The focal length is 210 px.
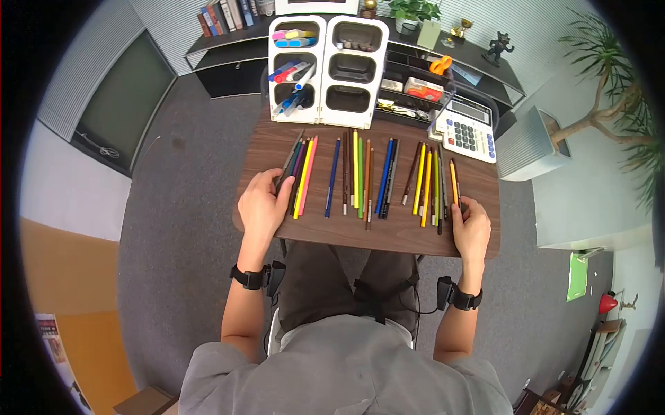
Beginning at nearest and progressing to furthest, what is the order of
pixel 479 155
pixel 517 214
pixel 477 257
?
pixel 477 257, pixel 479 155, pixel 517 214

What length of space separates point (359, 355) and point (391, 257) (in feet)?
1.159

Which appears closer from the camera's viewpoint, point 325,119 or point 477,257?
point 477,257

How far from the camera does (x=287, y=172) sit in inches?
15.55

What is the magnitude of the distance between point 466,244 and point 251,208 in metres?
0.380

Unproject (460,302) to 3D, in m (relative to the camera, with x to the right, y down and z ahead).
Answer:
(0.222, 0.161, 0.344)

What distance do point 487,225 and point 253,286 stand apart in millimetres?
449

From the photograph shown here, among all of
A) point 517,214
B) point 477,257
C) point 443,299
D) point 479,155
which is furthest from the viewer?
point 517,214

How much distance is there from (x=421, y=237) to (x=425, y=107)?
0.981ft

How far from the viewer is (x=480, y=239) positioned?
1.082 ft

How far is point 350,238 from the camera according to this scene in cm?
38.3

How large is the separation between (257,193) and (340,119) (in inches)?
8.58

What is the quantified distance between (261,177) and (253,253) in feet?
0.435

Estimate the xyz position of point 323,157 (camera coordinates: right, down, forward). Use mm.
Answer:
(-42, -121, 405)

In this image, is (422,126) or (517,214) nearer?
(422,126)

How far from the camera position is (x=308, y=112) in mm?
388

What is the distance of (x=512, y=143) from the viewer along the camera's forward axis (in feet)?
3.568

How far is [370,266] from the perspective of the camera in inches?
24.31

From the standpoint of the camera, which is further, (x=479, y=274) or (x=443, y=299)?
(x=443, y=299)

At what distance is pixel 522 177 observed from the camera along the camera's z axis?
1.197 metres

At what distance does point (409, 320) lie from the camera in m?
0.516

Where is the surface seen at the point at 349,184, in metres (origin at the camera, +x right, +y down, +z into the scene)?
(0.009, -0.065, 0.400)

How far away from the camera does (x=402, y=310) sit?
52.4 cm
